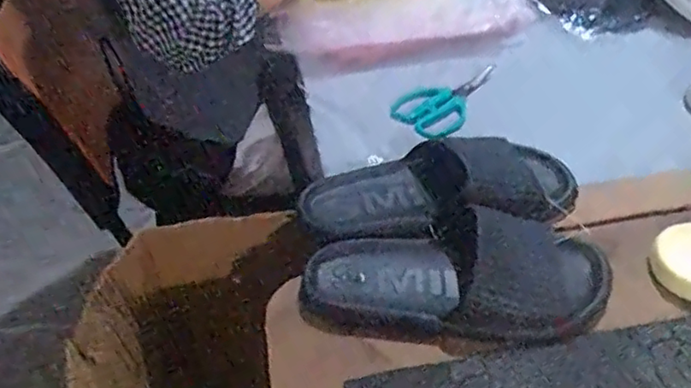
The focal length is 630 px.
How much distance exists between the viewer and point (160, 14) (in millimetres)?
729

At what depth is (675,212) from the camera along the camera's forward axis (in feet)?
2.140

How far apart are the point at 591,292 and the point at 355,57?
43.7cm

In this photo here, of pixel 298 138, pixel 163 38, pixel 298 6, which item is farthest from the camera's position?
pixel 298 138

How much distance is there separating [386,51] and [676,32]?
0.394m

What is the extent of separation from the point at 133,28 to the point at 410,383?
54.6 centimetres

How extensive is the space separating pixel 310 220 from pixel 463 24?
0.353 m

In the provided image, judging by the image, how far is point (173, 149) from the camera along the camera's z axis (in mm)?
932

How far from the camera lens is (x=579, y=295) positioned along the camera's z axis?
0.566 meters

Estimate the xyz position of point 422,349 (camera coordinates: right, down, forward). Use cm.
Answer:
(6.8, 13.6, 55.0)

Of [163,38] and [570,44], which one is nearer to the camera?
[163,38]

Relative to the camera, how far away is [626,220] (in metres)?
0.643

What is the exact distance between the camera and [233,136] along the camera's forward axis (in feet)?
3.075

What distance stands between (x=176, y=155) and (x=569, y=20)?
0.590 m

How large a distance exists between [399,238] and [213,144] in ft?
1.394

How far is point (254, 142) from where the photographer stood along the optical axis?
0.947m

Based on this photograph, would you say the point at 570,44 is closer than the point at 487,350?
No

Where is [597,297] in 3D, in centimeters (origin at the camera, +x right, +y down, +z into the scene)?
(22.7, 9.4, 56.8)

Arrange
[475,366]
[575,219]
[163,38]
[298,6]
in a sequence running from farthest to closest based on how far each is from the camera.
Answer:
1. [298,6]
2. [163,38]
3. [575,219]
4. [475,366]

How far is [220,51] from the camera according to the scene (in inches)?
31.86

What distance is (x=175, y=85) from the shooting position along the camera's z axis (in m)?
0.843

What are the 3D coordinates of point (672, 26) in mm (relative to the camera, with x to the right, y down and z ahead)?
(443, -228, 853)
